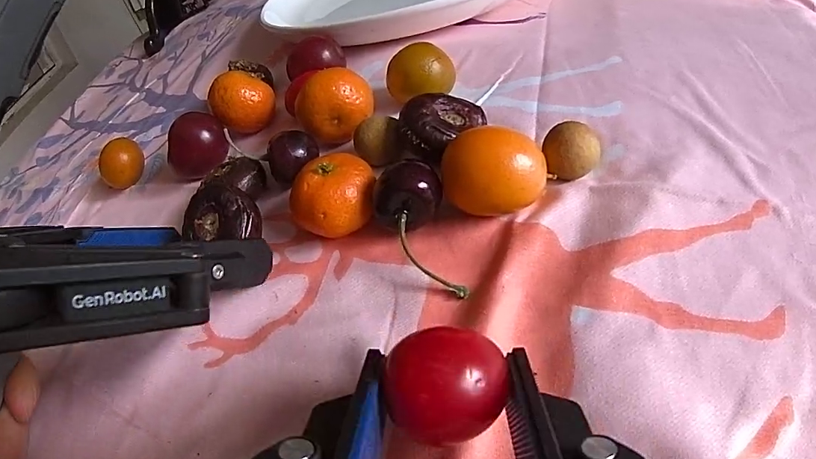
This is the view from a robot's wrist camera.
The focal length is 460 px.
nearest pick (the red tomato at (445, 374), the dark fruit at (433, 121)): the red tomato
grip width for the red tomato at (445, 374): 1.2 in
